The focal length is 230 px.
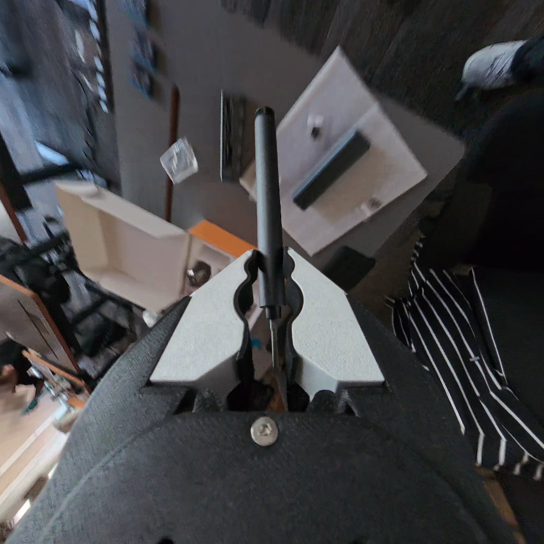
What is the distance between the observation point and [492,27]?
77.9cm

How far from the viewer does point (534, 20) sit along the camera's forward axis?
743mm

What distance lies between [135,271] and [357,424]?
36.30 inches

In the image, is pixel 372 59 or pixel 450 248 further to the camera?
pixel 372 59

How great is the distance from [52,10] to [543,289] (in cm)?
217.6

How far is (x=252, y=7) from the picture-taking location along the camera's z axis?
88.2cm

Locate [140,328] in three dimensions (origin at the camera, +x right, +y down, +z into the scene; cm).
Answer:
(-171.2, 73.5, 296.9)

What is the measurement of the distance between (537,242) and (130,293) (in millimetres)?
1128

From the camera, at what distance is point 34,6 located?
1.113 meters

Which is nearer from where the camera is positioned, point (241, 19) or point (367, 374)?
point (367, 374)

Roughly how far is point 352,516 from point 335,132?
1.774 ft

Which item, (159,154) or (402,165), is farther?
(159,154)

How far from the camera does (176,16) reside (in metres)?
0.431

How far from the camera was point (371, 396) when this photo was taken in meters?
0.061

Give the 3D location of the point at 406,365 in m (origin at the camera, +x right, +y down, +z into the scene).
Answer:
(0.040, 0.028, 0.068)

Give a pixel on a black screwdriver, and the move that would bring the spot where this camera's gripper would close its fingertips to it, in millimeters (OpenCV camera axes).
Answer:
(267,188), offset (-3, -42, 1)

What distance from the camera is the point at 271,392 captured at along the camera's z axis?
198.6 centimetres

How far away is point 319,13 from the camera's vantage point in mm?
855
